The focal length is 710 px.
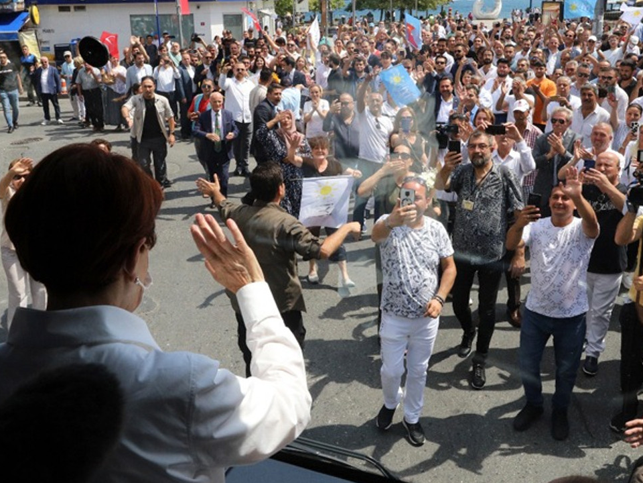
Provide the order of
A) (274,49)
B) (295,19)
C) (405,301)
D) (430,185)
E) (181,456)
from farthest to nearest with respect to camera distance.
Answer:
(295,19), (274,49), (430,185), (405,301), (181,456)

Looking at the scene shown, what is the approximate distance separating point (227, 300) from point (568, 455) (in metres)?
2.29

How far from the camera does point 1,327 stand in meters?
4.58

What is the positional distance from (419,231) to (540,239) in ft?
2.34

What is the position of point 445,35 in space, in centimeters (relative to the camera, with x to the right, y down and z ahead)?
(382, -633, 2187)

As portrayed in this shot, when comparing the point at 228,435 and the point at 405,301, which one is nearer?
the point at 228,435

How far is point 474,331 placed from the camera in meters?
4.94

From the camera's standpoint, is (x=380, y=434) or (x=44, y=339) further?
(x=380, y=434)

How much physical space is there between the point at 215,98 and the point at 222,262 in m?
7.12

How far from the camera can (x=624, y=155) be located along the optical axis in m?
4.86

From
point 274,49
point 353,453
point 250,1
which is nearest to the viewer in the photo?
point 353,453

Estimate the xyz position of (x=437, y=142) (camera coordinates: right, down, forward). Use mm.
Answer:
(1031, -877, 6320)

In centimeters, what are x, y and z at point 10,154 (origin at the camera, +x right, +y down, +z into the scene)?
(-291, -81, 661)

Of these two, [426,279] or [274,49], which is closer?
[426,279]

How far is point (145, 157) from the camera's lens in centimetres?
860

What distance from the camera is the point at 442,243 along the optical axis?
4015mm

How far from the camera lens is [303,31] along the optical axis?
21886 millimetres

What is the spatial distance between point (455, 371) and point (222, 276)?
350 cm

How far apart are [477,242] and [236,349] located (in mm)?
1678

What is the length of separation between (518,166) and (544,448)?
102 inches

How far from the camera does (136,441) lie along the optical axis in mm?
1040

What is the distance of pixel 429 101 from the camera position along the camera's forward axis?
9218 mm

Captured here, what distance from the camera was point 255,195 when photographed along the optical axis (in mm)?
3811
